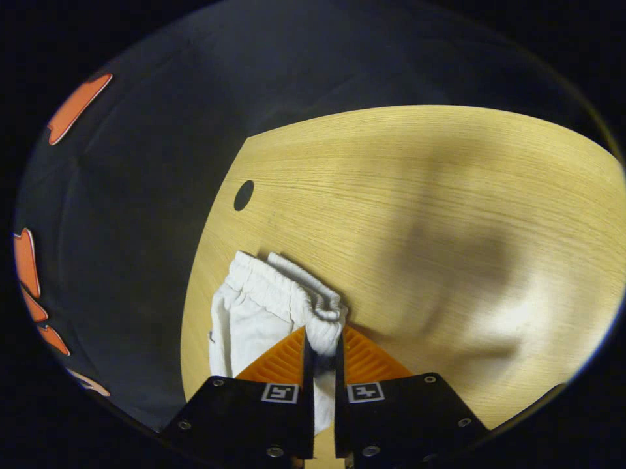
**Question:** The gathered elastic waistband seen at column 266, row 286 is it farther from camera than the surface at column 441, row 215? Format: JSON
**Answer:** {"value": true}

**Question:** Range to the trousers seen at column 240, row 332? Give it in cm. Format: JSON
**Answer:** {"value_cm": 18.2}

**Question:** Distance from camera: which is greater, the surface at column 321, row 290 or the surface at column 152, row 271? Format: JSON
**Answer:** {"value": "surface at column 152, row 271"}

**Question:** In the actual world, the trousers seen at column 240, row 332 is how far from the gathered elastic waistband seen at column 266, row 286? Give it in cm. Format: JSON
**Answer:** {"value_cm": 6.8}

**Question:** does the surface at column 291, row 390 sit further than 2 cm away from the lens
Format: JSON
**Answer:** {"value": true}

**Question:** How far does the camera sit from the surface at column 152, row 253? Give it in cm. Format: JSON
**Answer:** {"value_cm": 31.3}

